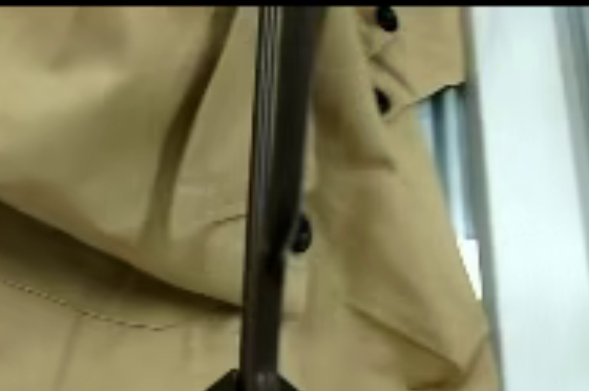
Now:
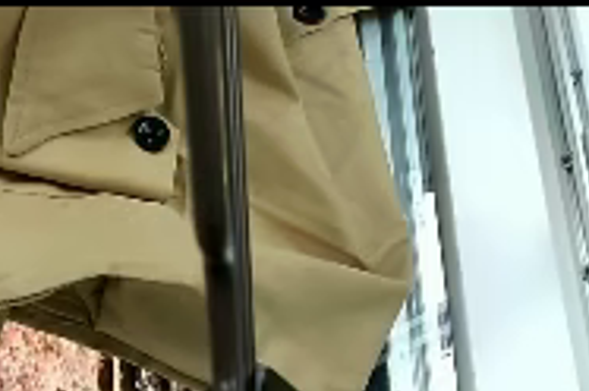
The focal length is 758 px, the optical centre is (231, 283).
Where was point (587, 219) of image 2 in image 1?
out of view
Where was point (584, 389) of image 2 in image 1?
out of view
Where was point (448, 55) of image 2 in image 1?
[516, 128]
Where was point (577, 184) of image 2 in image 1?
out of view
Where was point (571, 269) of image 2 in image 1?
out of view
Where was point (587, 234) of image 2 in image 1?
out of view
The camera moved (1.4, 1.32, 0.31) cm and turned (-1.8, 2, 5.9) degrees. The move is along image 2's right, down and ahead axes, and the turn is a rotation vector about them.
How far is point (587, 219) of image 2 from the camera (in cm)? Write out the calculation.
Match in image 1: out of view, so can't triangulate
Depth: about 42.9 cm
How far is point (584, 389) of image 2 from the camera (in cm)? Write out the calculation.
Match in image 1: out of view, so can't triangulate
Depth: about 39.7 cm
